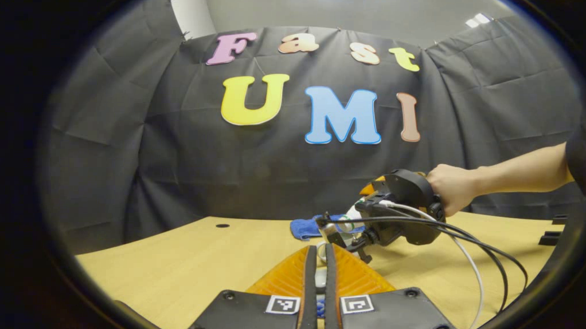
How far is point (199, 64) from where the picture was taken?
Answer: 84.4 cm
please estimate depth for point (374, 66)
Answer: 87.1 cm
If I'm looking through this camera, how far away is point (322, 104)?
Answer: 82.8 cm
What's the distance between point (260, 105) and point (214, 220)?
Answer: 64.2 cm
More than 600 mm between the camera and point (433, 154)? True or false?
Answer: true
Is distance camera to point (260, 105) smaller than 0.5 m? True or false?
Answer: false
